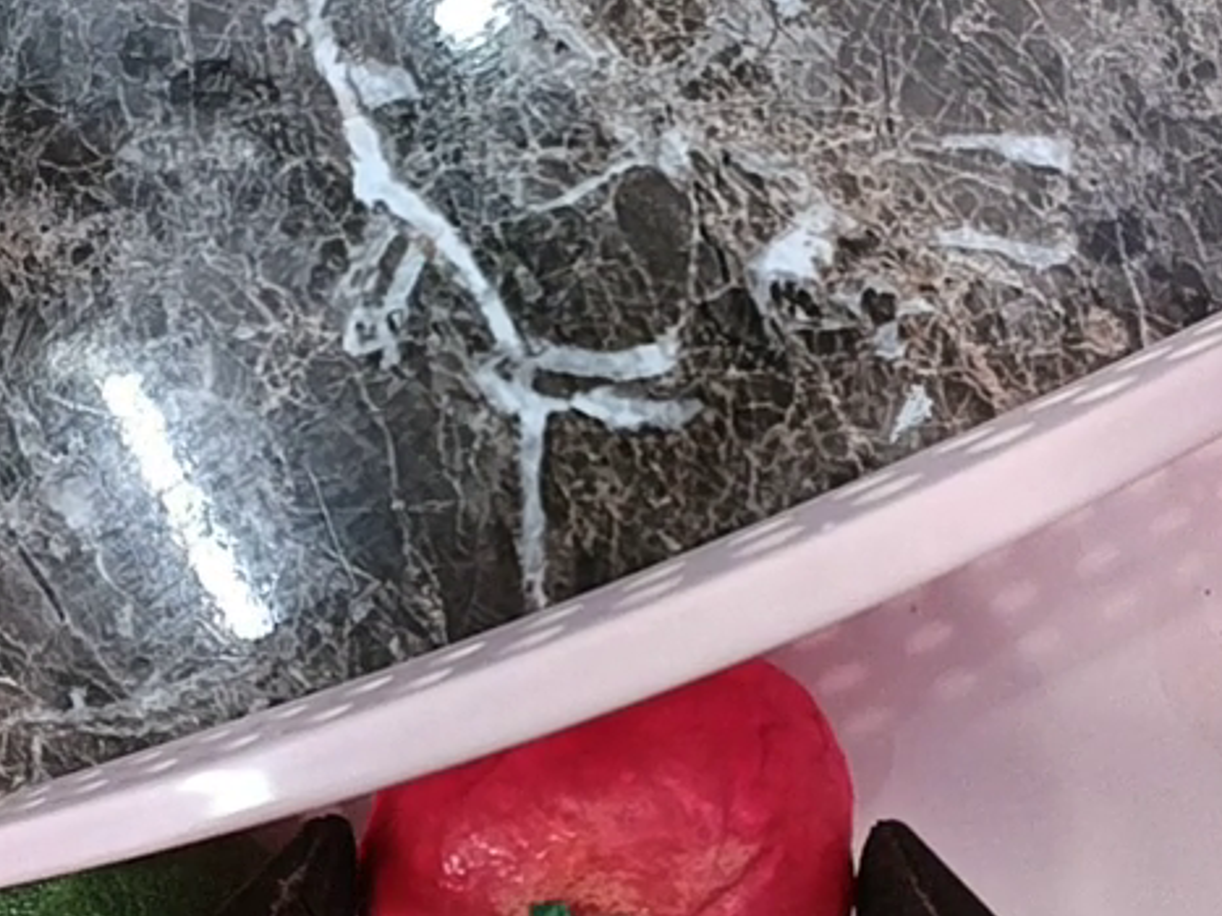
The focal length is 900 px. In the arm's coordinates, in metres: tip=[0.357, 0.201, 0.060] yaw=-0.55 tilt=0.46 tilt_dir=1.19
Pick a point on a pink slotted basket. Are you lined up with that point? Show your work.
Pink slotted basket: pixel (1126, 642)
Where the gripper would land: (606, 870)
Error right in the image ≈ 0.083 m
Error up in the image ≈ 0.014 m
Image right, in the arm's axes = (cos(yaw), sin(yaw)) = (cos(-0.55), sin(-0.55)) = (0.853, -0.523)
Image up, in the arm's axes = (-sin(yaw), cos(yaw)) = (0.523, 0.853)
Move = error right × image right + error up × image up = 0.083 × (0.853, -0.523) + 0.014 × (0.523, 0.853) = (0.078, -0.031) m
Target = tip + move = (0.357, 0.201) + (0.078, -0.031) = (0.435, 0.170) m
Distance to move = √(0.078² + (-0.031)²) = 0.084 m
Lined up (within 0.02 m)? 0.084 ≥ 0.02, so no
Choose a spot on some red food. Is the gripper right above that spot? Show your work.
Red food: pixel (631, 878)
Where the gripper would land: (606, 870)
Error right in the image ≈ 0.004 m
Error up in the image ≈ 0.007 m
Image right, in the arm's axes = (cos(yaw), sin(yaw)) = (cos(-0.55), sin(-0.55)) = (0.853, -0.523)
Image up, in the arm's axes = (-sin(yaw), cos(yaw)) = (0.523, 0.853)
Move = error right × image right + error up × image up = 0.004 × (0.853, -0.523) + 0.007 × (0.523, 0.853) = (0.007, 0.004) m
Target = tip + move = (0.357, 0.201) + (0.007, 0.004) = (0.364, 0.205) m
Distance to move = √(0.007² + 0.004²) = 0.008 m
Lined up (within 0.02 m)? 0.008 < 0.02, so yes
